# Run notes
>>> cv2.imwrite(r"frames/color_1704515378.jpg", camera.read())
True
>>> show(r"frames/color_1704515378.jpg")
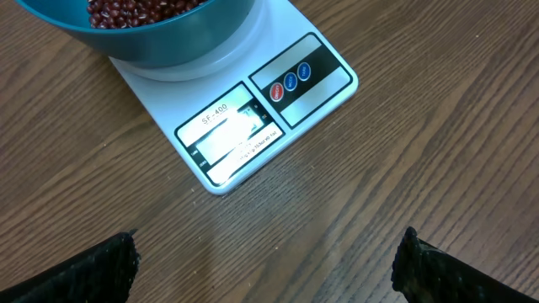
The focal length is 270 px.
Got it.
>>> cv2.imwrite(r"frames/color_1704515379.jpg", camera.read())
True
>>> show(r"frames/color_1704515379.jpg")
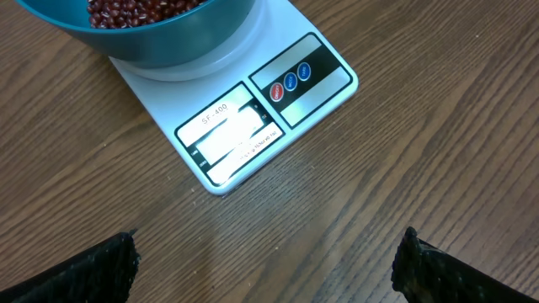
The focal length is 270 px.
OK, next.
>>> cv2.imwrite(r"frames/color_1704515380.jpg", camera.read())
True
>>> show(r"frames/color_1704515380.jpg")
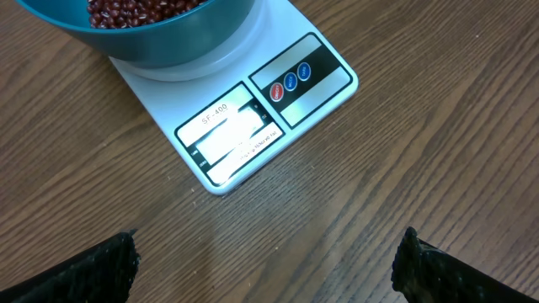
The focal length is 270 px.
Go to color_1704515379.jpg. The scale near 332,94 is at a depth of 22.0 cm.
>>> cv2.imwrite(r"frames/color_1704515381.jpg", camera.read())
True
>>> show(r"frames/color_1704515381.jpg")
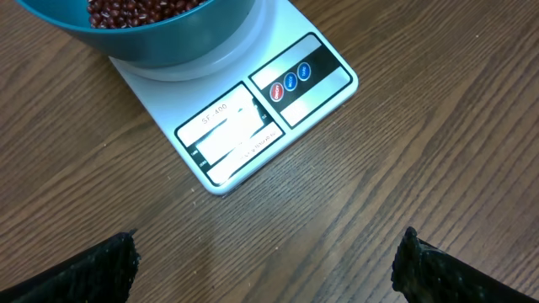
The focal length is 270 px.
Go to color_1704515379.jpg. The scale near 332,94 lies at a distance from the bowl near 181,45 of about 11.9 cm.
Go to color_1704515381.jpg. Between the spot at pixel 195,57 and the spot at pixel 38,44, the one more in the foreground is the spot at pixel 195,57.
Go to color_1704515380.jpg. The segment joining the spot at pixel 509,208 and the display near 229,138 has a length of 22.2 cm.
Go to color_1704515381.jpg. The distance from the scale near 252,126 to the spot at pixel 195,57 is 6.5 cm.
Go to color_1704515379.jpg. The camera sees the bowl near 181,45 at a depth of 16.9 cm.
